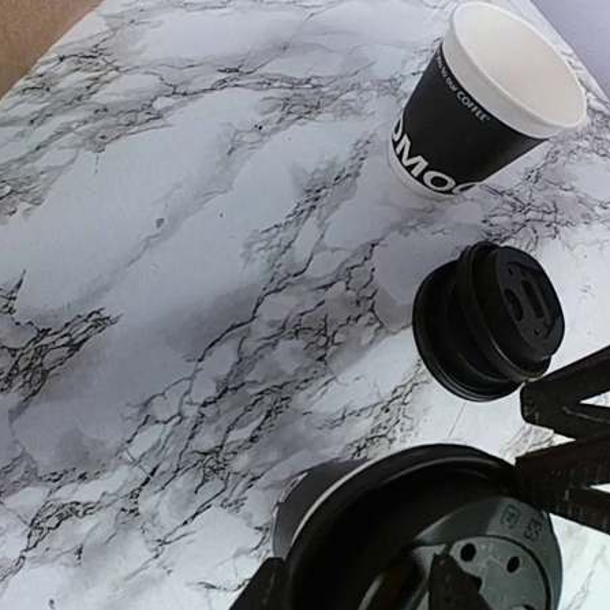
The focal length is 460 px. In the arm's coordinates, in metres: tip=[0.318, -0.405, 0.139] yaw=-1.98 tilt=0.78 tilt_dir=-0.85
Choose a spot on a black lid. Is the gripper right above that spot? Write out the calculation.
Black lid: pixel (487, 310)
Going straight down, the gripper lands at: (359, 576)
Offset right in the image ≈ 0.112 m
Offset up in the image ≈ 0.102 m
Image right, in the arm's axes = (cos(yaw), sin(yaw)) = (cos(-1.98), sin(-1.98)) = (-0.398, -0.917)
Image up, in the arm's axes = (-sin(yaw), cos(yaw)) = (0.917, -0.398)
Move = offset right × image right + offset up × image up = 0.112 × (-0.398, -0.917) + 0.102 × (0.917, -0.398) = (0.049, -0.143) m
Target = tip + move = (0.318, -0.405) + (0.049, -0.143) = (0.367, -0.548) m
Distance to move = √(0.049² + (-0.143)²) = 0.151 m
Lined up (within 0.02 m)? 0.151 ≥ 0.02, so no
